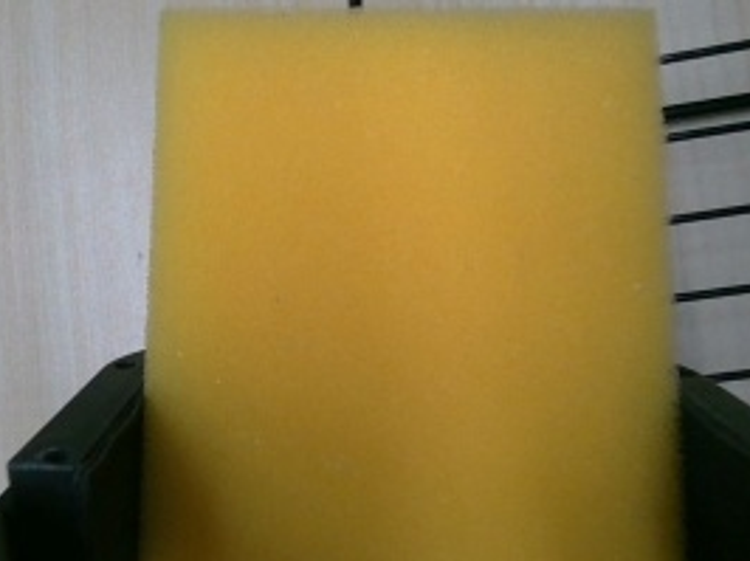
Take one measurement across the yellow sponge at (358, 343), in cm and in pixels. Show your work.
Real size ≈ 6.4 cm
Opposite edges: (150, 343), (669, 343)
Apparent size = 669 − 150 = 519 px
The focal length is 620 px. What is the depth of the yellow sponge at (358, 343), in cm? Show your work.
Distance from the camera = focal length × real size / apparent size = 620 × 6.4 / 519 = 7.6 cm
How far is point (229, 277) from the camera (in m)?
0.07
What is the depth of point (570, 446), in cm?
7.2
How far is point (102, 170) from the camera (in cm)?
18.5
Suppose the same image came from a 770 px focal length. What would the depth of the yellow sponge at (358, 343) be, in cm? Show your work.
Distance from the camera = focal length × real size / apparent size = 770 × 6.4 / 519 = 9.5 cm
